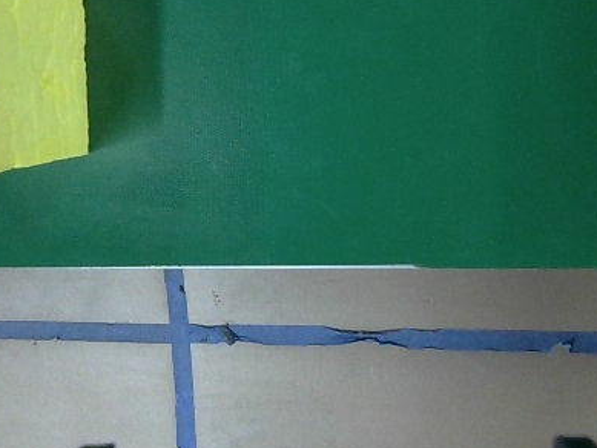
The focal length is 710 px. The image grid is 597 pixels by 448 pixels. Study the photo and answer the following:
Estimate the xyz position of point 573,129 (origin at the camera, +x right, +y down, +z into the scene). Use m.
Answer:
(0.090, -0.031, 0.234)

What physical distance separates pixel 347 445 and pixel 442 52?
7.80 inches

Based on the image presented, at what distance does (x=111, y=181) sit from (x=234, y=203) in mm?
50

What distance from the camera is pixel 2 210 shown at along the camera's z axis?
285 mm

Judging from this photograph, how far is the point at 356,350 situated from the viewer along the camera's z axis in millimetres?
337

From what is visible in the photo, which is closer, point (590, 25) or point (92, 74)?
point (590, 25)

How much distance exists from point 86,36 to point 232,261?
101 mm

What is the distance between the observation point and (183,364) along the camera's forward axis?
35.9cm

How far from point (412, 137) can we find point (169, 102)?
90 mm

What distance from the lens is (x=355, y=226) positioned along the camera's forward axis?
25.6cm

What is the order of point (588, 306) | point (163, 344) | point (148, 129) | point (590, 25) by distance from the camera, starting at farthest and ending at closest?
point (163, 344)
point (588, 306)
point (148, 129)
point (590, 25)

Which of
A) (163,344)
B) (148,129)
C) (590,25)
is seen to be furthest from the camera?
(163,344)

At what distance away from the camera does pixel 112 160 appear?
0.888 ft

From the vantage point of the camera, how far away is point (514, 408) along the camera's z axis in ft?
1.07

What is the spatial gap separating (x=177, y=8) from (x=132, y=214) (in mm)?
79

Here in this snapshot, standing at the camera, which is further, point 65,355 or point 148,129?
point 65,355

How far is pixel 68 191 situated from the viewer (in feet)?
0.91

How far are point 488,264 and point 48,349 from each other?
0.24 m

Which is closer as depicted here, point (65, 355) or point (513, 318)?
point (513, 318)

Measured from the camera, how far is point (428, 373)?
1.086 feet

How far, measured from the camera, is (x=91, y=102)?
26.8 centimetres

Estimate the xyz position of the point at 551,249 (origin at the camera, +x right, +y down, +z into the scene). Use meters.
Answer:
(0.086, 0.008, 0.243)

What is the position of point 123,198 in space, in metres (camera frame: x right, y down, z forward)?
(-0.068, -0.010, 0.273)
